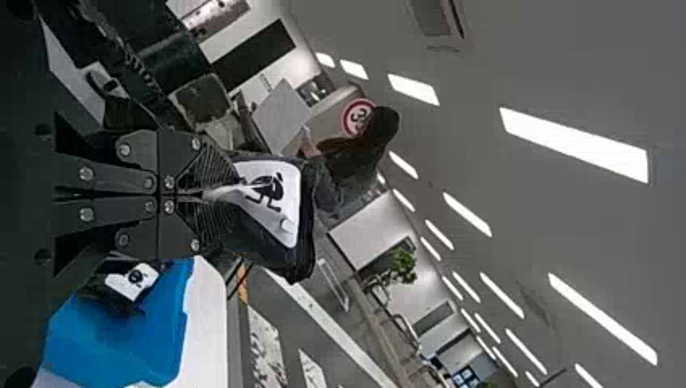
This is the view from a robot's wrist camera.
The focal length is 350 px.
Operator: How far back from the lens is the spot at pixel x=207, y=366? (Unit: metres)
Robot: 0.57 m.
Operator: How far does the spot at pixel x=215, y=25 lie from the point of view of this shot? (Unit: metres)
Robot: 6.99 m.
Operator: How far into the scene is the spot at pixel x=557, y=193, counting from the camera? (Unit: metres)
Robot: 3.09 m.
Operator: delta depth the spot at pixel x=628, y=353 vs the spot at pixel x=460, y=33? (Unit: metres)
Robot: 0.61 m.
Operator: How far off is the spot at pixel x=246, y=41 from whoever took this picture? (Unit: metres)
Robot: 7.34 m.
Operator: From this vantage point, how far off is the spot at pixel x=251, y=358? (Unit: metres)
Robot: 2.31 m.
